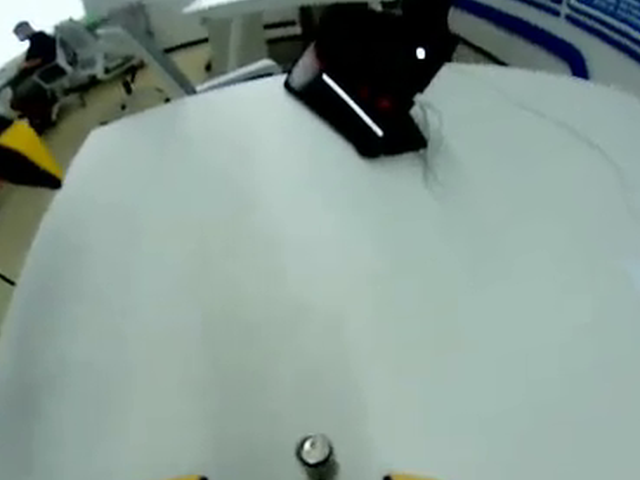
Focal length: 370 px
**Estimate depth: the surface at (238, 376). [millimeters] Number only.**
201

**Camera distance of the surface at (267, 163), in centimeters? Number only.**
35.2

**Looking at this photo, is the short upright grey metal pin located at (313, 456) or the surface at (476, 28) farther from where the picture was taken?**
surface at (476, 28)

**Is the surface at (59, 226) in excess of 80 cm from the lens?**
no

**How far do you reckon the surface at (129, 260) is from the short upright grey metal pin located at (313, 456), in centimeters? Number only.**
23.6

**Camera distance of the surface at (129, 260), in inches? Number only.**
11.0

